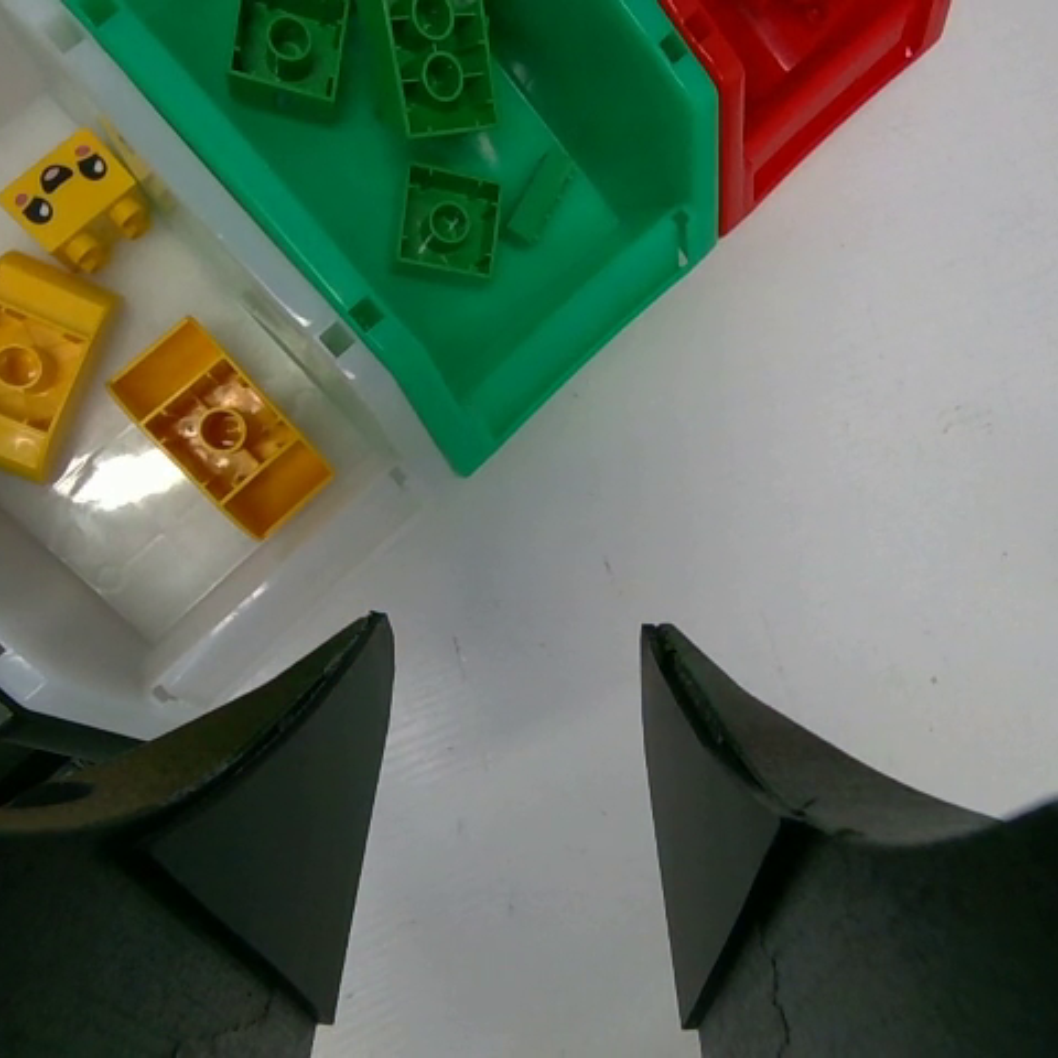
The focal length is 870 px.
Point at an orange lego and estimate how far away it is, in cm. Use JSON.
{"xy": [190, 397], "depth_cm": 24.3}
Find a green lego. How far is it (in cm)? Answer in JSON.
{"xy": [289, 42], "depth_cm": 25.8}
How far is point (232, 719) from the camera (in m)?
0.10
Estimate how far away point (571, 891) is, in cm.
33.9
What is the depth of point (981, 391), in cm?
36.9
